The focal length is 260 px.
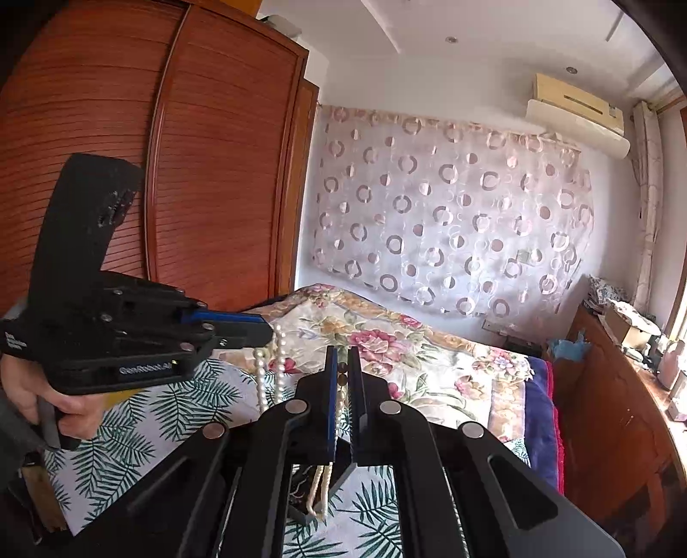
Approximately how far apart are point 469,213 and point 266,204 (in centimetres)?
138.9

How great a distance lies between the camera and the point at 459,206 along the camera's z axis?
1731 millimetres

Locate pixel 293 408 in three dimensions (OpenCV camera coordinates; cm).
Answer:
(-1.6, 3.8, 7.8)

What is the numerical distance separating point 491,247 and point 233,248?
5.546 ft

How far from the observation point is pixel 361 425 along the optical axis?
75mm

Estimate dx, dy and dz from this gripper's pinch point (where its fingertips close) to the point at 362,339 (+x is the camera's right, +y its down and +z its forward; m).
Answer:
(0.091, 0.194, 1.084)

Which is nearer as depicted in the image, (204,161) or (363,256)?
(204,161)

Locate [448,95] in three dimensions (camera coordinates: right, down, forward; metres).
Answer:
(0.815, -1.497, 1.510)

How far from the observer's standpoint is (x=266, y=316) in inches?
46.60

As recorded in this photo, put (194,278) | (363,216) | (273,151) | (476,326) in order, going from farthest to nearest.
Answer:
1. (363,216)
2. (476,326)
3. (273,151)
4. (194,278)

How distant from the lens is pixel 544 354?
4.549ft

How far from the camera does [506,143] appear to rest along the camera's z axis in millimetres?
1413

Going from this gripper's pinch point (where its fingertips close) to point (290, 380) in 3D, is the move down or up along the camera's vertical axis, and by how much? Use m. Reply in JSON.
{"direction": "down", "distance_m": 0.278}

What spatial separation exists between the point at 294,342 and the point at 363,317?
45.8 cm

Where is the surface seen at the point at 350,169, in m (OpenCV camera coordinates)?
(0.069, -0.995, 2.039)

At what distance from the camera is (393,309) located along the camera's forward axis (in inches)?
86.44

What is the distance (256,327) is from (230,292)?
113.9 cm

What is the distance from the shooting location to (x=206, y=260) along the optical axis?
1017 millimetres

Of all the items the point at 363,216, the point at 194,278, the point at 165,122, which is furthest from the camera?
the point at 363,216

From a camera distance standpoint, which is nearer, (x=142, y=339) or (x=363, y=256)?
(x=142, y=339)

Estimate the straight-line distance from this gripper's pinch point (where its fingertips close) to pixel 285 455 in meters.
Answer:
0.071

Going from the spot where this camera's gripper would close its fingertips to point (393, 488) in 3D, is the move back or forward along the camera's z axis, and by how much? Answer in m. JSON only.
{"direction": "forward", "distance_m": 0.170}

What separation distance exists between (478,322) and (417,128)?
1589mm

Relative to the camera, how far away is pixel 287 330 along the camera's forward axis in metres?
1.127

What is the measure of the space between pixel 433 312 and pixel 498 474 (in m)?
2.113

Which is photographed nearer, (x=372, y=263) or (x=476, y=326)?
(x=476, y=326)

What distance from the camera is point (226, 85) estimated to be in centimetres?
75.0
